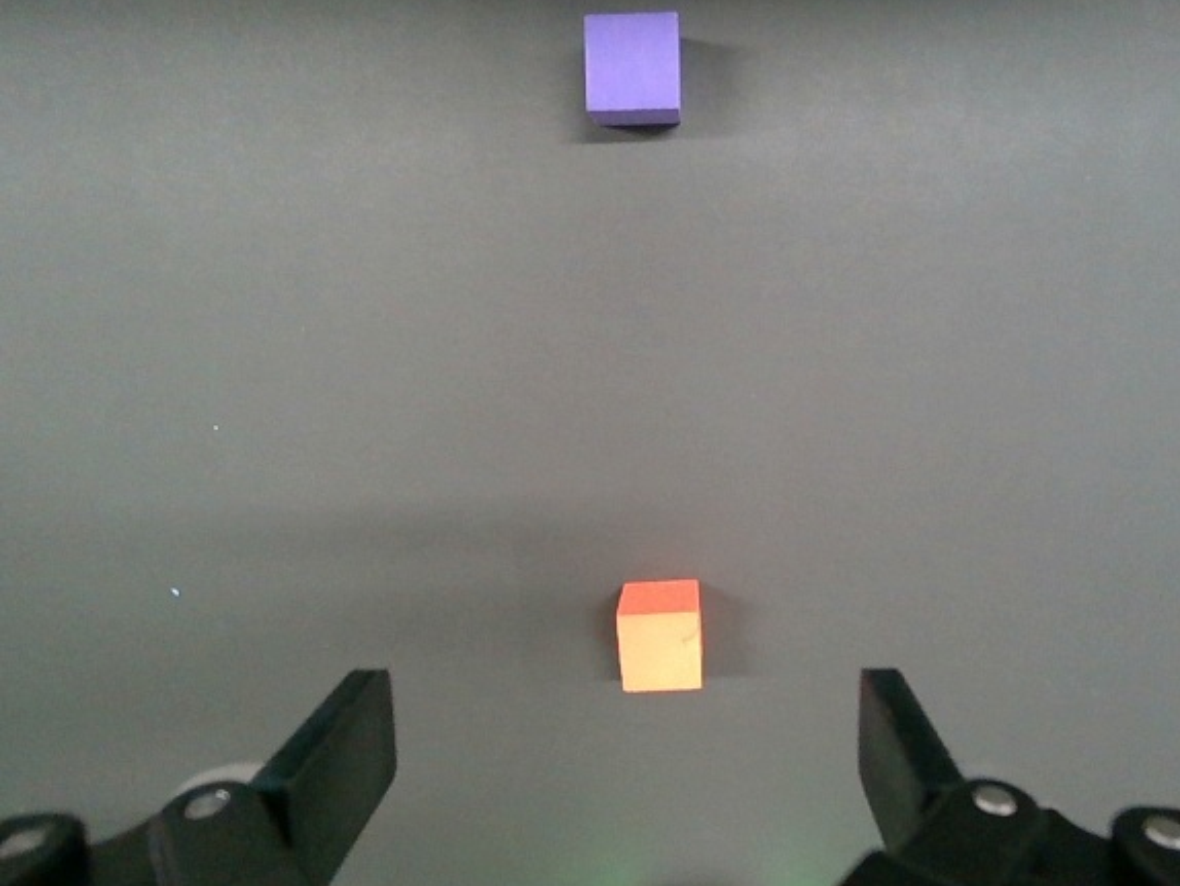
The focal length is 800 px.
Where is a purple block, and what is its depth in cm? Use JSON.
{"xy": [632, 48], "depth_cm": 51.2}
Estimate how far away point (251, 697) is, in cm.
67.9
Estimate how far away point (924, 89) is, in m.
0.562
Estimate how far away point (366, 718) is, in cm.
14.3
